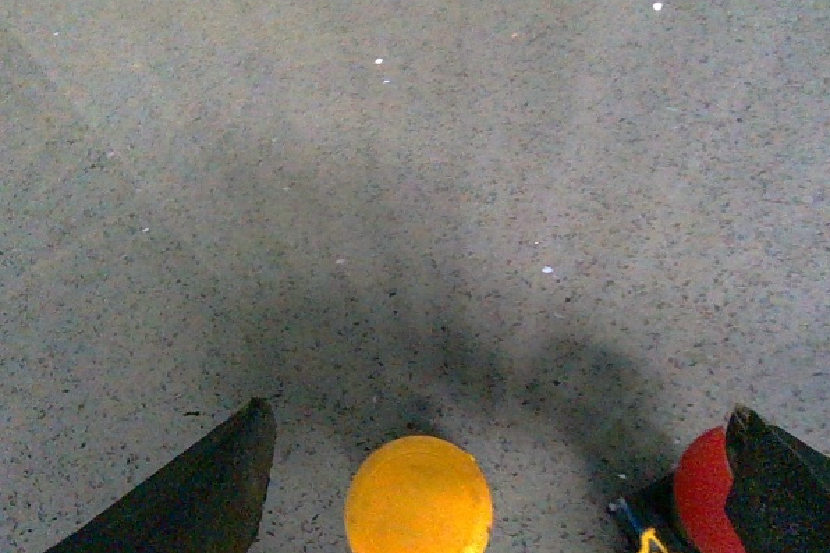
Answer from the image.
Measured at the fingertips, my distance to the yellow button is 5 centimeters.
